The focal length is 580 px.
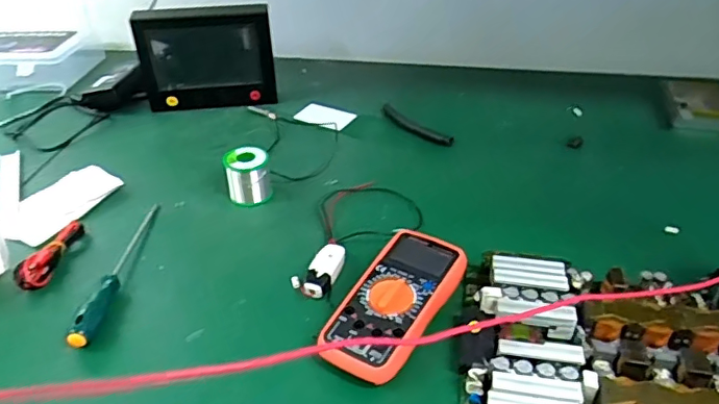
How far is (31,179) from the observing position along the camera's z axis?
770mm

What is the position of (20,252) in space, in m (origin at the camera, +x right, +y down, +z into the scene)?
(-0.381, 0.057, 0.652)

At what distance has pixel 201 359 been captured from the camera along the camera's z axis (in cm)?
53.3

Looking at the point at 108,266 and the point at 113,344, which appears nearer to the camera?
the point at 113,344

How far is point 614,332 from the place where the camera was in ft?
1.75

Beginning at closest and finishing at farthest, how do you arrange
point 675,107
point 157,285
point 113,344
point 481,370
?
point 481,370 → point 113,344 → point 157,285 → point 675,107

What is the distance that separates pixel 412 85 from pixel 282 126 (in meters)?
0.30

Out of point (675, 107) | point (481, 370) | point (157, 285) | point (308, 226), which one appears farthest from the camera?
point (675, 107)

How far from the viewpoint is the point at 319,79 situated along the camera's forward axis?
1056 millimetres

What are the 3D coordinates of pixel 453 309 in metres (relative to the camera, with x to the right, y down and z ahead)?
(0.095, 0.108, 0.584)

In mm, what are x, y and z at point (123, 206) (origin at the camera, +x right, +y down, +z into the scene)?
(-296, 6, 728)

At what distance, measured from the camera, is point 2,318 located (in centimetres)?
58.5

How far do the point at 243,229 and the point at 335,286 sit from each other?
5.95 inches

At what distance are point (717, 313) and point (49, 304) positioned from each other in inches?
25.41

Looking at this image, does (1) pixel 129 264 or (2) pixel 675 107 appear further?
(2) pixel 675 107

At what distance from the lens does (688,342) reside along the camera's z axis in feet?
1.71

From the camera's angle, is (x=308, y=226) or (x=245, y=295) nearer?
(x=245, y=295)

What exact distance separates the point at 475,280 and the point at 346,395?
0.19m

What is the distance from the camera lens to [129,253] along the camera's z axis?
65.4cm

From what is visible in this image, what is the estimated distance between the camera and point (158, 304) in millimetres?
594

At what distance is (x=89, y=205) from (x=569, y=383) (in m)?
0.59

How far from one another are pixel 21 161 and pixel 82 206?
16.5cm

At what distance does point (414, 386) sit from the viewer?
49.8cm
